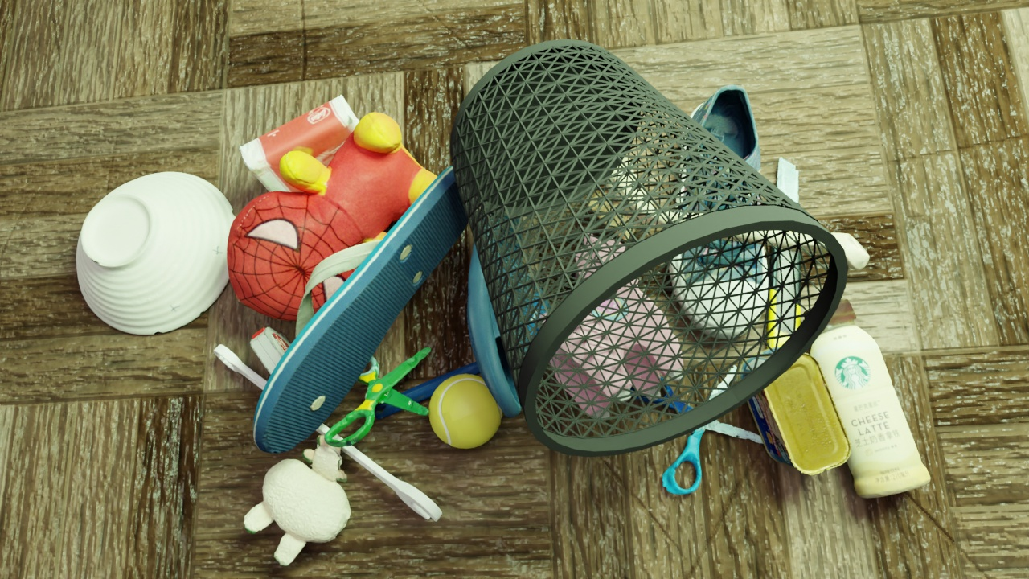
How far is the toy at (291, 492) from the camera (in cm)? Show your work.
Edge pixels: (244, 525), (341, 461)
True size across the line of sight ≈ 10.4 cm
Size in the image = √((341 − 244)² + (525 − 461)²) = 116 px
Focal length ≈ 740 px
Depth = focal length × true size / size in the image = 740 × 10.4 / 116 = 66.3 cm
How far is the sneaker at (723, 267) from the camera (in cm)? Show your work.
Edge pixels: (716, 90), (731, 338)
True size across the line of sight ≈ 22.4 cm
Size in the image = √((731 − 716)² + (338 − 90)²) = 248 px
Depth = focal length × true size / size in the image = 740 × 22.4 / 248 = 66.8 cm
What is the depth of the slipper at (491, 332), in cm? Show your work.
Edge pixels: (513, 234), (513, 417)
True size across the line of sight ≈ 15.9 cm
Size in the image = 417 − 234 = 183 px
Depth = focal length × true size / size in the image = 740 × 15.9 / 183 = 64.3 cm
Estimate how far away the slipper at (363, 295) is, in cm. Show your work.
Edge pixels: (455, 185), (258, 447)
True size across the line of sight ≈ 27.8 cm
Size in the image = √((455 − 258)² + (447 − 185)²) = 328 px
Depth = focal length × true size / size in the image = 740 × 27.8 / 328 = 62.7 cm
